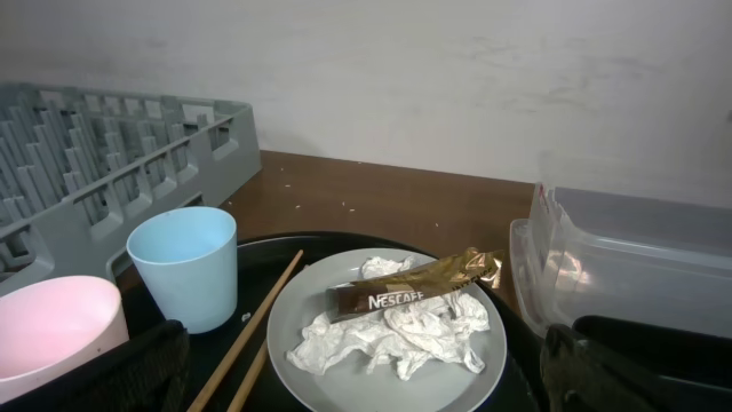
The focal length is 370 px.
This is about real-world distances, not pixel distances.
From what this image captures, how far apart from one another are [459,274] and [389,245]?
0.109m

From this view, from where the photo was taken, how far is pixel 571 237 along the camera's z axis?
0.269 metres

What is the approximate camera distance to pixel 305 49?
581 millimetres

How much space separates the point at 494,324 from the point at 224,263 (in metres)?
0.221

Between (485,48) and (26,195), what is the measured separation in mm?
645

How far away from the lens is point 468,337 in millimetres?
305

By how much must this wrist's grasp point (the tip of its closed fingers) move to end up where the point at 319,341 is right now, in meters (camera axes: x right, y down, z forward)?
(-0.035, 0.075, 0.204)

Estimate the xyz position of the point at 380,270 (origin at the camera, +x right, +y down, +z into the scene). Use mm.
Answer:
(17, 63, 356)

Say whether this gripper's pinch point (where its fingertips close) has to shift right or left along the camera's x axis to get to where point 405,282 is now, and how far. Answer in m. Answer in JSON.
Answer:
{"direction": "right", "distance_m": 0.033}

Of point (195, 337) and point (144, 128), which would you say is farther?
point (144, 128)

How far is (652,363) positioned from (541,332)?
7.8 cm

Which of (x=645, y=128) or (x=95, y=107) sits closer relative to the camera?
(x=645, y=128)

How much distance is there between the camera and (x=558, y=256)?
11.23 inches

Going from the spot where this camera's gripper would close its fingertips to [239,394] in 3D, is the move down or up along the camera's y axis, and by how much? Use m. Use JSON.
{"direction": "down", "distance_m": 0.095}

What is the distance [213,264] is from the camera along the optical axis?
0.915ft

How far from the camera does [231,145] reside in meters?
0.497

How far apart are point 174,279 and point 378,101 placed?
1.389 ft

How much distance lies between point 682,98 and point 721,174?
13.4cm

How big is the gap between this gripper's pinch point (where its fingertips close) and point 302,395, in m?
0.188

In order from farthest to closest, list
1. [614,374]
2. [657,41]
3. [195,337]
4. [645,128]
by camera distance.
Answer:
[645,128] → [657,41] → [195,337] → [614,374]

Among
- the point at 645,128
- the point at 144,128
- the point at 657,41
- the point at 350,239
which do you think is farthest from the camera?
the point at 144,128

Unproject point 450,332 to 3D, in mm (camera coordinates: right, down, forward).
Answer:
(73, 106, 308)

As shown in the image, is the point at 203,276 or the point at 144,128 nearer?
the point at 203,276

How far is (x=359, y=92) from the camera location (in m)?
0.594

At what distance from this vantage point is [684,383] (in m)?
0.280

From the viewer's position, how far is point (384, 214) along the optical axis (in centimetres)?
49.3

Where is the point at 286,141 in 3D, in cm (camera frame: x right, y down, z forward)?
(-13.6, -11.3, 66.3)
